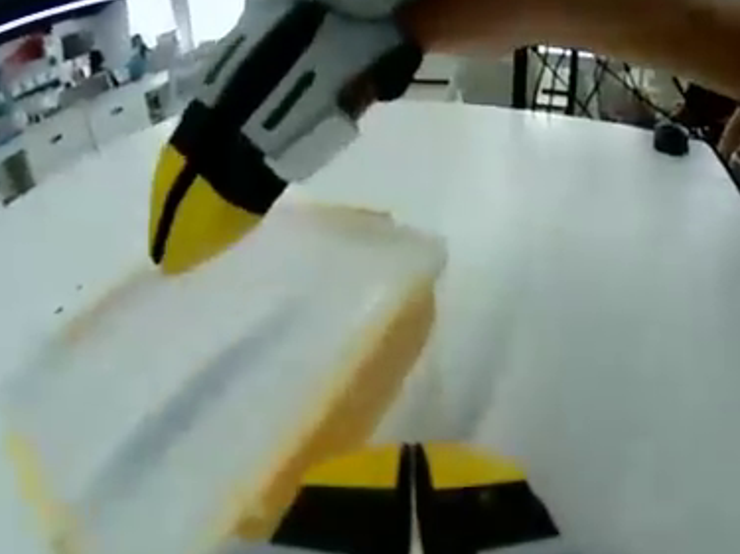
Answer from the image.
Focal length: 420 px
Estimate how far from the lens point [502, 46] is. Tell me briefly. -> Around 5.8 inches.
In three-dimensional space, how far apart are point [409, 217] and point [464, 324]? Tell me briefly. -> Straight line: 5.9 inches.
Depth of point [464, 324] from the viewer? Tell me briefly. -> That's 10.1 inches.
